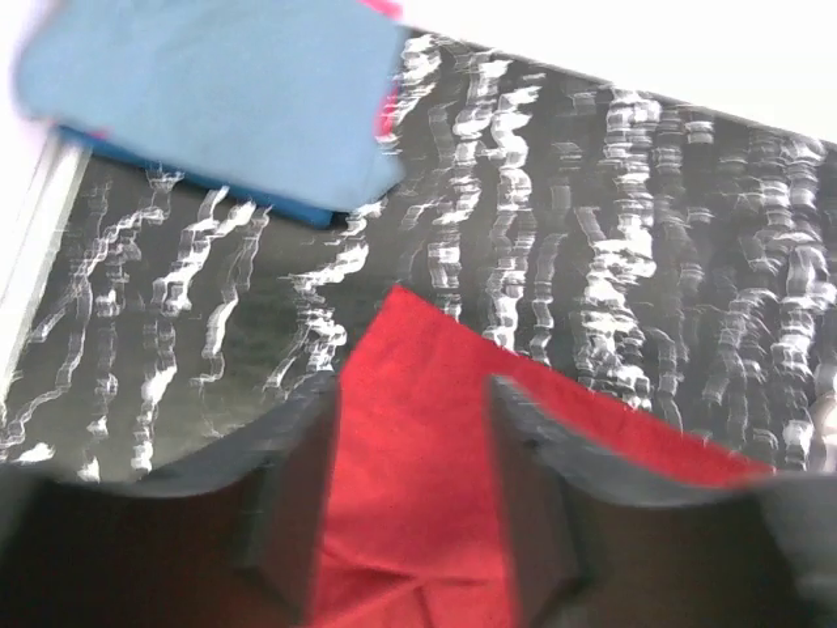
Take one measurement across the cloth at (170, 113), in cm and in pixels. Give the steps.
Physical size ≈ 28.8 cm
Edges: (30, 113), (378, 113)
Apparent size = 378 − 30 = 348 px
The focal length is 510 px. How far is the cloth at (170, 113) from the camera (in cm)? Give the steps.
Depth = focal length × physical size / apparent size = 510 × 28.8 / 348 = 42.2 cm
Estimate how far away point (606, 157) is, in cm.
52.3
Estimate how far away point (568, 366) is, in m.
0.473
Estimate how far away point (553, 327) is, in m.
0.478
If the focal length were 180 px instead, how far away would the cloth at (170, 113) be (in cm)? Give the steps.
Depth = focal length × physical size / apparent size = 180 × 28.8 / 348 = 14.9 cm
